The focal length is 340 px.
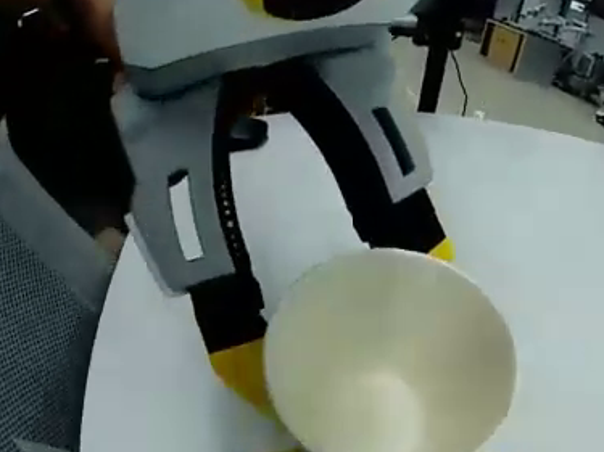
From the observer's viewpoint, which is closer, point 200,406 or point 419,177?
point 419,177

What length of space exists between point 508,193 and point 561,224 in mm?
72

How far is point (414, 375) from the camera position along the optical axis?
8.8 centimetres

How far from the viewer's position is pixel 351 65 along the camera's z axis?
0.362 feet

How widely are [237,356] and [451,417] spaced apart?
6.8cm

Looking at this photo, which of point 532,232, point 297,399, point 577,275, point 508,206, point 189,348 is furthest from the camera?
point 508,206

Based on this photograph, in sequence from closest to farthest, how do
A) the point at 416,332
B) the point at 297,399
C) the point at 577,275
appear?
the point at 297,399
the point at 416,332
the point at 577,275

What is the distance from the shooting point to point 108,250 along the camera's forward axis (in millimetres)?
292

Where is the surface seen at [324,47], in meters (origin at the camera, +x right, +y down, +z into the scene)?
(0.004, -0.059, 0.101)

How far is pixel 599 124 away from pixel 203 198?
4.563 m

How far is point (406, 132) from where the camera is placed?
0.120 m

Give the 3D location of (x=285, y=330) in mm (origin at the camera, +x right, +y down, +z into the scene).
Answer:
(-5, 29, 92)

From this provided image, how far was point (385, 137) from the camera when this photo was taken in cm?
11.8

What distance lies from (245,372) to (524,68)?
4.866 metres

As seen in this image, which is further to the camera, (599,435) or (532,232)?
(532,232)

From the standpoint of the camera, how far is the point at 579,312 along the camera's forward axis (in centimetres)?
21.2

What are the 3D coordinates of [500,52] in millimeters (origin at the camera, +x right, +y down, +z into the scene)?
(2485, -2570, 3660)

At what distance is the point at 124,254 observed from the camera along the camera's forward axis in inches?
11.52

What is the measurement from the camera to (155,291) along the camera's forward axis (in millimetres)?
257

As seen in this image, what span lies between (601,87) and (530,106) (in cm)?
222.4

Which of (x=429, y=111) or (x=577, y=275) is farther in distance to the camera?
(x=429, y=111)

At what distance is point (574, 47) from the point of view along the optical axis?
3185 mm
